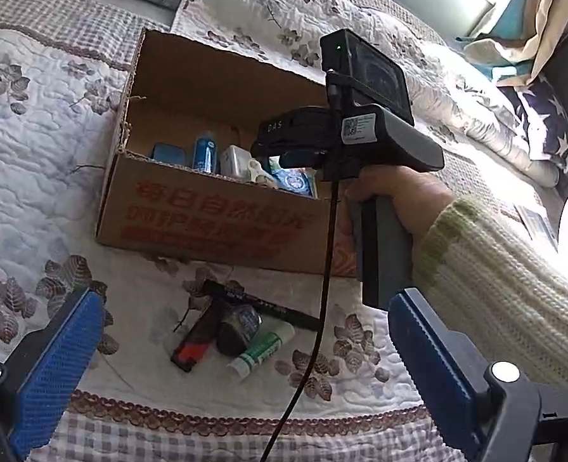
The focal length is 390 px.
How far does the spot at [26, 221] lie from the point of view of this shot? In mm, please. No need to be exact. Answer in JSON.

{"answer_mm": 298}

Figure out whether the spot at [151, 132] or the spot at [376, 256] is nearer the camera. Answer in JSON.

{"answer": "spot at [376, 256]"}

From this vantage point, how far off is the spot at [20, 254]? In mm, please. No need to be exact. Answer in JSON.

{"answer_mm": 280}

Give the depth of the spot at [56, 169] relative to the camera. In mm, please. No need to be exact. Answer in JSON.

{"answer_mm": 344}

